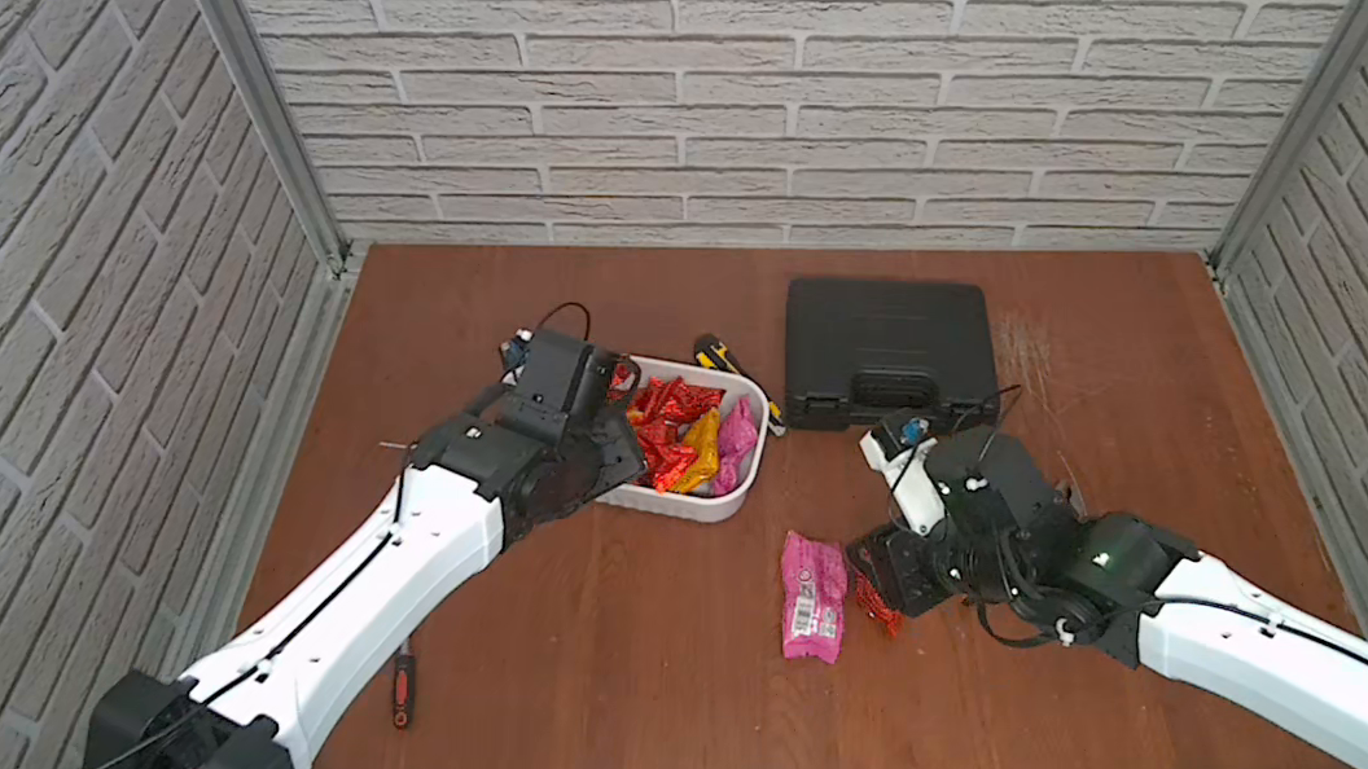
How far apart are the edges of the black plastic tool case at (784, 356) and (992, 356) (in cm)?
23.7
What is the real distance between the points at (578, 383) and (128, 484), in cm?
49.9
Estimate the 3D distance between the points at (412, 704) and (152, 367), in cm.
40.2
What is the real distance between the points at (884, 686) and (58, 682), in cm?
70.7
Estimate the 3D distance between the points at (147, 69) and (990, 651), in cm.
96.9
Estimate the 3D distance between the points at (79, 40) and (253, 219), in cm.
32.2
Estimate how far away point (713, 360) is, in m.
1.11
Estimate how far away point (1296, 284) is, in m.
1.13
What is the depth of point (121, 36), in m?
0.84
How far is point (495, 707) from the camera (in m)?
0.86
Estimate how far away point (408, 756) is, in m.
0.83
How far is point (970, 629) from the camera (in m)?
0.92
